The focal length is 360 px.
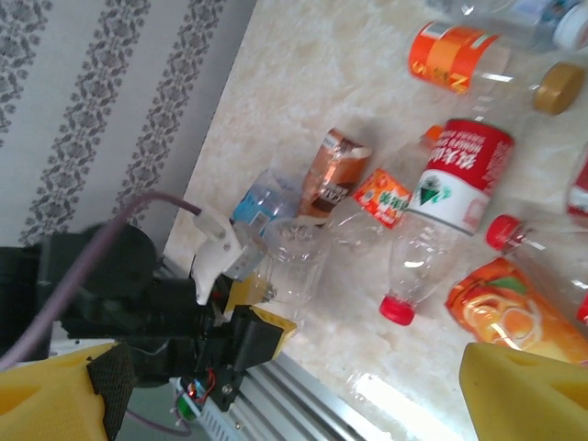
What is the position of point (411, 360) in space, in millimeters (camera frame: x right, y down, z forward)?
(115, 134, 355)

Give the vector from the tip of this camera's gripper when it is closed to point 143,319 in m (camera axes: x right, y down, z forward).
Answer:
(-0.119, 0.039, 0.190)

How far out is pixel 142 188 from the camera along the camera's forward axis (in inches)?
30.25

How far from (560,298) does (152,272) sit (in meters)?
0.291

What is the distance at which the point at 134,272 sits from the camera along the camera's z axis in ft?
0.793

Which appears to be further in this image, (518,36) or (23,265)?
(518,36)

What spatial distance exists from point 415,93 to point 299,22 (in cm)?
31.0

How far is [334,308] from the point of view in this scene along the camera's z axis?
431mm

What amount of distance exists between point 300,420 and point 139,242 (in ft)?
0.998

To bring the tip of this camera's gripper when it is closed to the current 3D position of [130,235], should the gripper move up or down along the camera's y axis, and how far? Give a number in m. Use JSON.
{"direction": "up", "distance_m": 0.027}

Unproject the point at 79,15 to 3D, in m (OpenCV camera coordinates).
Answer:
(-0.368, -0.359, 0.613)

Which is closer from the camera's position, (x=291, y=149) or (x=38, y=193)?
(x=291, y=149)

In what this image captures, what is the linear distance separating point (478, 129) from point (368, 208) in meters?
0.120

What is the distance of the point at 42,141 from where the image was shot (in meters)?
0.625

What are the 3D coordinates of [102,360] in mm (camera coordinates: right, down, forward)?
(-43, 31, 81)

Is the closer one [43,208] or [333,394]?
[333,394]

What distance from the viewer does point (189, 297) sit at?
12.47 inches

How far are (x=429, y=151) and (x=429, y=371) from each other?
0.217 meters

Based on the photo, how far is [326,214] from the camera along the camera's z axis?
439mm

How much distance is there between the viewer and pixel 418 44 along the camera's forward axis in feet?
1.189

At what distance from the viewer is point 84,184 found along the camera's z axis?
0.684 metres

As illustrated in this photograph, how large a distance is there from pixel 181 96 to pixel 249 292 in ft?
1.813

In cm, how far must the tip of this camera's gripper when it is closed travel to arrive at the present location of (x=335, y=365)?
34.5

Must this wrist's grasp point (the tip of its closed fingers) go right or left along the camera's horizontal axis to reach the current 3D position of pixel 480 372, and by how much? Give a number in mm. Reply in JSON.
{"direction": "right", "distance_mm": 43}

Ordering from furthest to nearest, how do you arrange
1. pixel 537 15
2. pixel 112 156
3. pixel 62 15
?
1. pixel 112 156
2. pixel 62 15
3. pixel 537 15

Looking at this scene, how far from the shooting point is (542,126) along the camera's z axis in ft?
1.065

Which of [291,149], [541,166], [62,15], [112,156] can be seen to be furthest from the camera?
[112,156]
